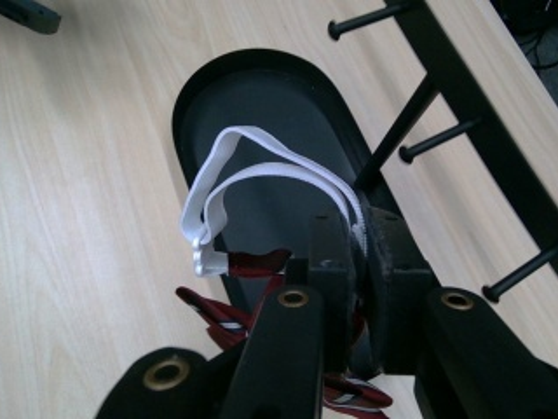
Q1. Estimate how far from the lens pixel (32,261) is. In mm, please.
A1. 313 millimeters

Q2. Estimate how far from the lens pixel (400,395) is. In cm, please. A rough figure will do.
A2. 30 centimeters

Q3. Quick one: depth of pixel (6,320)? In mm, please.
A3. 299 millimeters

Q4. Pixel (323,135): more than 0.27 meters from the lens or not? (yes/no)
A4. yes

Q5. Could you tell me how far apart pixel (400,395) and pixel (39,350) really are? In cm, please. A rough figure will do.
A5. 28 centimeters

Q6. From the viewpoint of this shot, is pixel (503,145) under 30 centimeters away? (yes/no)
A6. yes

